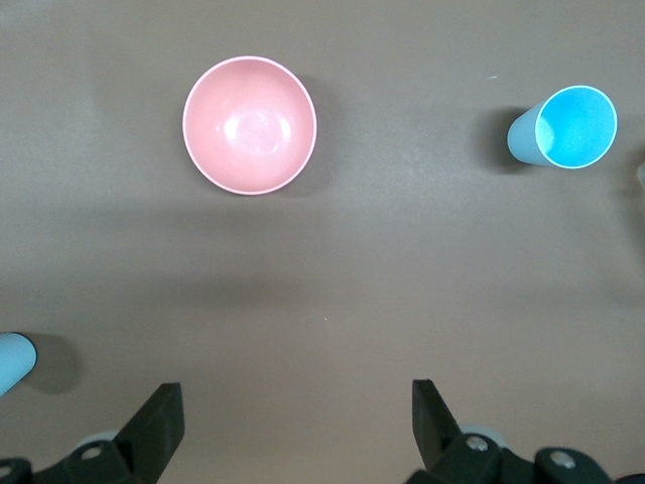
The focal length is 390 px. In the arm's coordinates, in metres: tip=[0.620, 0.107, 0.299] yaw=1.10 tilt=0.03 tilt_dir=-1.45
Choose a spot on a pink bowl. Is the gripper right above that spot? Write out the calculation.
Pink bowl: at (249, 115)
Where the gripper would land: (318, 260)
Offset right in the picture ~ -0.073 m
Offset up in the picture ~ 0.165 m
Picture right, in the arm's axes = (cos(yaw), sin(yaw)) = (cos(1.10), sin(1.10)) = (0.454, 0.891)
Picture up, in the arm's axes = (-sin(yaw), cos(yaw)) = (-0.891, 0.454)
Move = offset right * picture right + offset up * picture up = -0.073 * (0.454, 0.891) + 0.165 * (-0.891, 0.454) = (-0.180, 0.010) m
Target = tip + move = (0.620, 0.107) + (-0.180, 0.010) = (0.440, 0.117) m
Distance to move = sqrt((-0.180)**2 + 0.010**2) = 0.180 m
Lined up (within 0.02 m)? 0.180 >= 0.02, so no
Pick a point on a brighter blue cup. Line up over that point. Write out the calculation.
Brighter blue cup: at (567, 131)
Where the gripper would land: (318, 260)
Offset right in the picture ~ 0.272 m
Offset up in the picture ~ 0.142 m
Picture right, in the arm's axes = (cos(yaw), sin(yaw)) = (cos(1.10), sin(1.10)) = (0.454, 0.891)
Picture up, in the arm's axes = (-sin(yaw), cos(yaw)) = (-0.891, 0.454)
Move = offset right * picture right + offset up * picture up = 0.272 * (0.454, 0.891) + 0.142 * (-0.891, 0.454) = (-0.003, 0.307) m
Target = tip + move = (0.620, 0.107) + (-0.003, 0.307) = (0.617, 0.414) m
Distance to move = sqrt((-0.003)**2 + 0.307**2) = 0.307 m
Lined up to begin with (within 0.02 m)? 0.307 >= 0.02, so no
